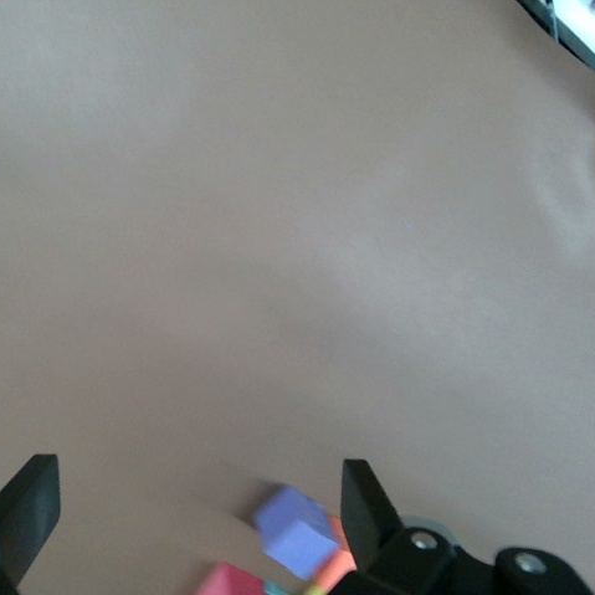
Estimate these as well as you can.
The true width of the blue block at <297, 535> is 3.5 inches.
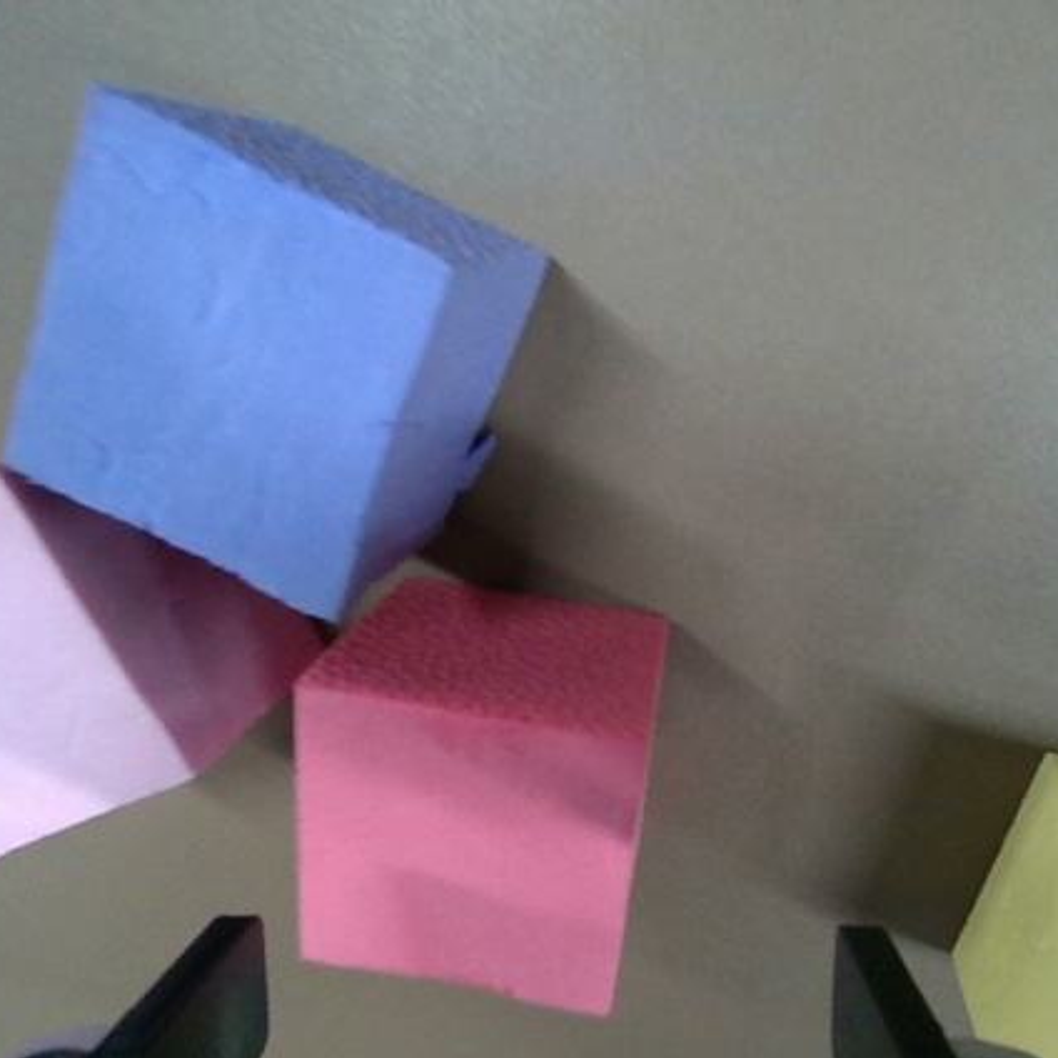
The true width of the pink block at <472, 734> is 2.4 inches.
